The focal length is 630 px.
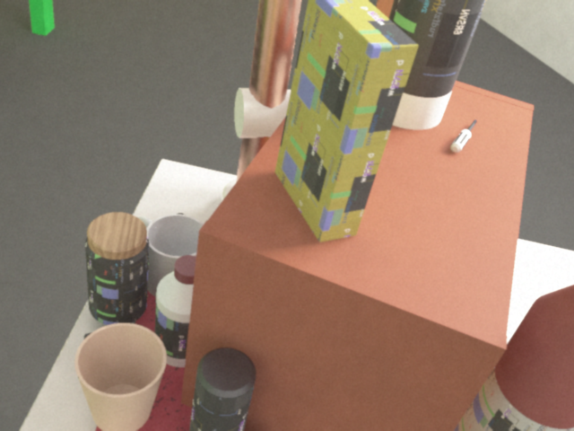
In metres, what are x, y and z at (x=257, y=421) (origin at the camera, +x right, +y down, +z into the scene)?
(-0.030, 0.211, 0.644)

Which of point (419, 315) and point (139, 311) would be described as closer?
point (419, 315)

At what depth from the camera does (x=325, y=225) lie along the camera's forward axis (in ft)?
1.684

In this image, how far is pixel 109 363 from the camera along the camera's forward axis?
0.652 m

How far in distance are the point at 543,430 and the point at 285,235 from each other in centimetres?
28.1

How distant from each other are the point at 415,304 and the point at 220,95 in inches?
86.57

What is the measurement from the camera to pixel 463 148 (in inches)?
26.59

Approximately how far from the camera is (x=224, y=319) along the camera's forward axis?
566mm

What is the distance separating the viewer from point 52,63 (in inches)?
100.60

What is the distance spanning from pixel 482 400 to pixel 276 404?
195 millimetres

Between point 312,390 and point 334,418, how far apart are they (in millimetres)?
40

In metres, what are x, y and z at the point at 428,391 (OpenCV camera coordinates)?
(0.118, 0.147, 0.528)

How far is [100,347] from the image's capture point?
0.632 meters

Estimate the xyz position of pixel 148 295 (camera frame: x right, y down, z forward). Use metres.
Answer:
(-0.172, 0.100, 0.778)

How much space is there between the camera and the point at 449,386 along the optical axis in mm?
515

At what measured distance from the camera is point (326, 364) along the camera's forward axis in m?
0.553

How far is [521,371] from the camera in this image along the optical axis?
538mm

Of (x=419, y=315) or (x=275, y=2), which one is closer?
(x=419, y=315)

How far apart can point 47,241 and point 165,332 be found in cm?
127.5

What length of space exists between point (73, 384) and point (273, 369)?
0.776ft
